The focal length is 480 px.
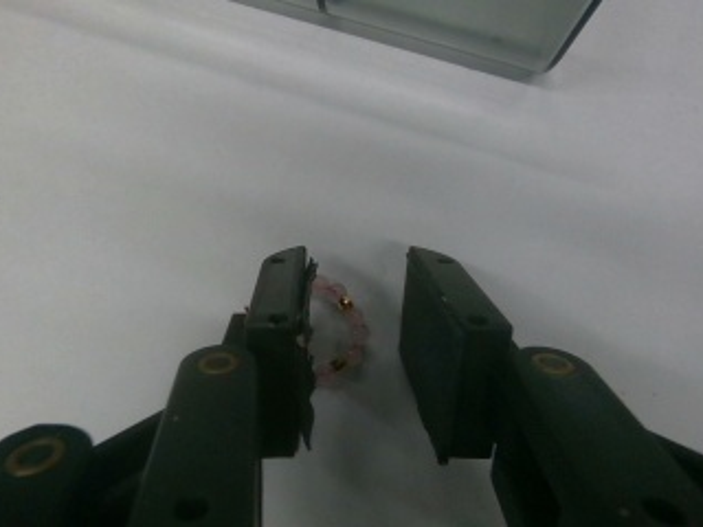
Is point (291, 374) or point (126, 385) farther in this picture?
point (126, 385)

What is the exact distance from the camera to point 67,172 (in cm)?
12.2

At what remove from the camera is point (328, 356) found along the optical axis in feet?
0.366

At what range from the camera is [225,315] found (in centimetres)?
11.3

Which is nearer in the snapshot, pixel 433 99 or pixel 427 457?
pixel 427 457

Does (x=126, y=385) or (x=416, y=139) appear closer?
(x=126, y=385)

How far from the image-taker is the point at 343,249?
11.9 cm

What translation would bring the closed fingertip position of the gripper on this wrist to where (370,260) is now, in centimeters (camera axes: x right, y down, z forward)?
(0.6, -0.9, 0.6)

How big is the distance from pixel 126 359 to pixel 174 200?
0.137ft

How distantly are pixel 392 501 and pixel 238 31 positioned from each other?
0.130 meters

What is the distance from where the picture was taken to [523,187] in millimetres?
126

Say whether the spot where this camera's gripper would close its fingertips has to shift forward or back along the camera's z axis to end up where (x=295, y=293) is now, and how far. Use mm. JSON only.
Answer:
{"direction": "back", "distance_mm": 29}

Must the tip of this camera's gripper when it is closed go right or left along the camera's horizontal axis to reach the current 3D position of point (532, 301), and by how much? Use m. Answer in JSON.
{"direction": "right", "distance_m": 0.044}

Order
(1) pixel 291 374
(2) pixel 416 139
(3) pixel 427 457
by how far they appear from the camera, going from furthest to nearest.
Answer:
(2) pixel 416 139, (3) pixel 427 457, (1) pixel 291 374

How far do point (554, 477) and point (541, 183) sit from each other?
8.6cm

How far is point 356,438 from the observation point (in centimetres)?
10.6

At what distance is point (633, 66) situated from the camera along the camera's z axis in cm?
13.7

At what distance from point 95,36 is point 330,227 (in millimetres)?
93

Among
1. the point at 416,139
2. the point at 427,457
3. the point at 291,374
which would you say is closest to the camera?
the point at 291,374

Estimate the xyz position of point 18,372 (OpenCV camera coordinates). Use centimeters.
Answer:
(-8.0, 2.6, 10.7)

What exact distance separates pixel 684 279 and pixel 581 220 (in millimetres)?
27

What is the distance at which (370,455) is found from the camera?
0.105m

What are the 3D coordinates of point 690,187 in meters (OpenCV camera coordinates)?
(0.085, -0.019, 0.127)

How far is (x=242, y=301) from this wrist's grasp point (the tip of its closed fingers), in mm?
25

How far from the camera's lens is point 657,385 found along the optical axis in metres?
0.113

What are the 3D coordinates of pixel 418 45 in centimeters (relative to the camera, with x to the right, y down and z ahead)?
(1.8, -6.0, 13.3)
